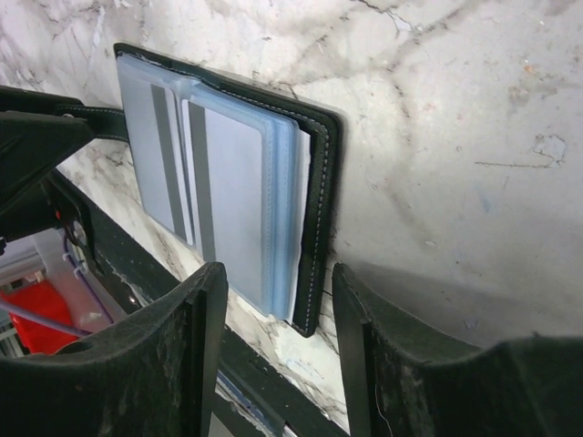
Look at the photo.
Q1. Estimate how much forward motion is left before the fingertips draw level with the card holder located at (250, 149).
(A) 2.6 in
(B) 1.4 in
A1. (B)

Q2. How far does the card holder located at (250, 149) sit to either side of the jaws?
A2. left by 0.4 in

